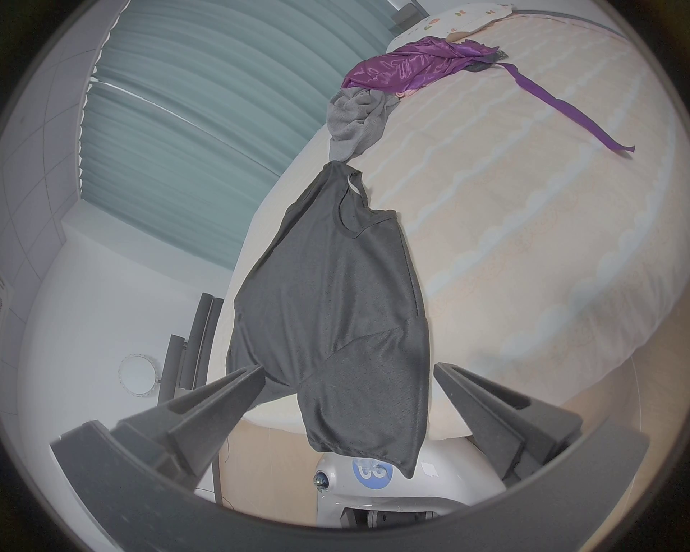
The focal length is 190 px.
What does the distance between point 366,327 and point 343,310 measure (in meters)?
0.045

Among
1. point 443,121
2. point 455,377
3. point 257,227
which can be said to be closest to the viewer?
point 455,377

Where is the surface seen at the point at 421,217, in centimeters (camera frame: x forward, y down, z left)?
(19.2, -6.6, -8.5)

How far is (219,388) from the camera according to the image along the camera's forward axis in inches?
2.38

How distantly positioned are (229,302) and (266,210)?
55.4 cm

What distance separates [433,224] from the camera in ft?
0.577

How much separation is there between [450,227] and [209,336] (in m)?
2.562

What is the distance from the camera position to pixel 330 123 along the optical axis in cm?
35.7

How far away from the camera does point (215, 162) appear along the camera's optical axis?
4.336 ft

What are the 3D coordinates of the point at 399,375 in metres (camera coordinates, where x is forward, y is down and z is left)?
(0.138, 0.080, -0.045)

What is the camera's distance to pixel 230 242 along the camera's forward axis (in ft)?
6.887

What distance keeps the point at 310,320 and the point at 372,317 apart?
4.36 inches

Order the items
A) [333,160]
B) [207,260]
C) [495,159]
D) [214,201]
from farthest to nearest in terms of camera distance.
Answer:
[207,260] > [214,201] > [333,160] > [495,159]

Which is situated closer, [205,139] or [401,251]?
[401,251]

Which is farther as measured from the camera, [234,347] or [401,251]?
[234,347]

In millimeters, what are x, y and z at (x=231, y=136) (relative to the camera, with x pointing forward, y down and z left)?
(1175, -1184, 949)

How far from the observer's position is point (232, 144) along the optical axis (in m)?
1.234

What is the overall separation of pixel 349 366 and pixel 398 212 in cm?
18.7

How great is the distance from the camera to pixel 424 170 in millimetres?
211

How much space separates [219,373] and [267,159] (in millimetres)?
1653

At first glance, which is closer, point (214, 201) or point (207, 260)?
point (214, 201)

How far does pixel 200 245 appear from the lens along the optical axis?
2038 mm

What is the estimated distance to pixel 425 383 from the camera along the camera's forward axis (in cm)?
12.3
